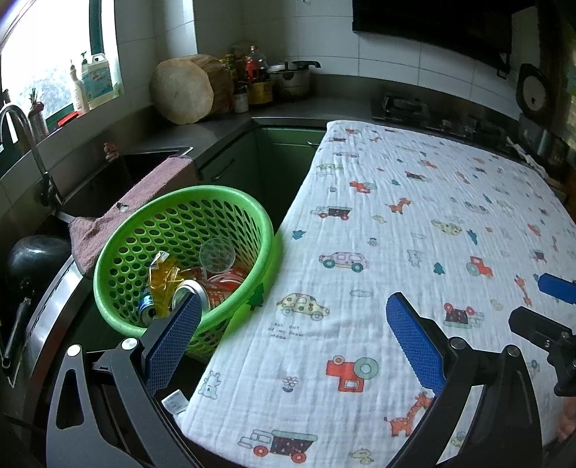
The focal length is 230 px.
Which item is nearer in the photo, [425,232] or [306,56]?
[425,232]

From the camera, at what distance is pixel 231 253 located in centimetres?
40.2

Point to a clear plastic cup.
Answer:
(217, 256)

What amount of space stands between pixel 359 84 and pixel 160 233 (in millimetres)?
1176

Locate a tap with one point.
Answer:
(32, 141)

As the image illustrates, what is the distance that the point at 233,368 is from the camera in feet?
0.58

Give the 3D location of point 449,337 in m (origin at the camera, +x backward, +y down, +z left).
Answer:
(-0.173, 0.106, -0.162)

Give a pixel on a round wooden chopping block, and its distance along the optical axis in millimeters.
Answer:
(182,91), 714 millimeters

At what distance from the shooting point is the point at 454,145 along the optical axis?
53.0 cm

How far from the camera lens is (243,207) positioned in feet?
1.13

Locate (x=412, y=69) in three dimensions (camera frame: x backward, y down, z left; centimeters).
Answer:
(-84.7, -86.1, -64.8)

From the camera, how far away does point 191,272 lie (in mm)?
375

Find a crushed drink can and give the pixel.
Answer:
(200, 292)

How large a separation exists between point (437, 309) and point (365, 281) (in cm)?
8.8

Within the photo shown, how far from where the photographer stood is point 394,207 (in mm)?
324

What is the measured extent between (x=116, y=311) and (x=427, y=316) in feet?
1.17

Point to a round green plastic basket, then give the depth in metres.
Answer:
(239, 201), 0.347 metres

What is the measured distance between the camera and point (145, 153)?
634 mm

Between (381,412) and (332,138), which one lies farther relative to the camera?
(332,138)

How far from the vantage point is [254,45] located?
0.97 metres

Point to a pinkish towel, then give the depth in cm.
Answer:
[142, 193], 43.1 cm

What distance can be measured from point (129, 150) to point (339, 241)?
857mm

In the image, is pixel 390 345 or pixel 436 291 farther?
pixel 436 291
